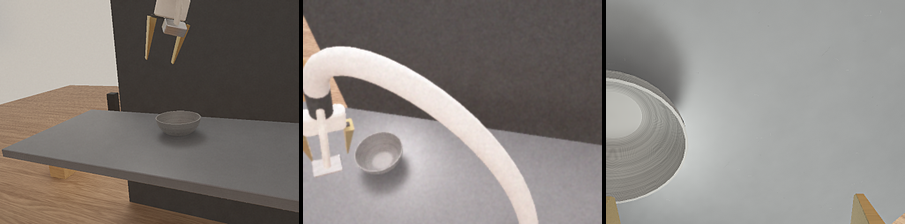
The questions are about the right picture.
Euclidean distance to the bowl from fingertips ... 0.333 meters.
